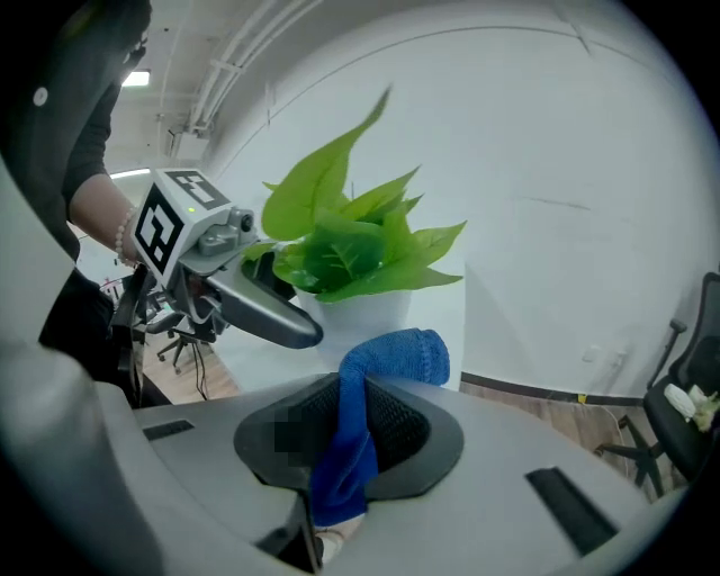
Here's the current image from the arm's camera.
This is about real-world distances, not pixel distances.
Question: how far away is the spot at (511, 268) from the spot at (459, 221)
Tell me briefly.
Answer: Straight line: 33.1 cm.

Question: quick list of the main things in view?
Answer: plant in white pot, blue cloth, grippers, office chairs, person's arm

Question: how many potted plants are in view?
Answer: There is one potted plant.

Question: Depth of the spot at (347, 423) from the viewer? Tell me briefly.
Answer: I'd estimate 9.2 cm.

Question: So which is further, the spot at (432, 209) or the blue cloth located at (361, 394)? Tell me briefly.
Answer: the spot at (432, 209)

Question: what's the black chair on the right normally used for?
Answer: It's normally used for sitting on, usually at a desk.

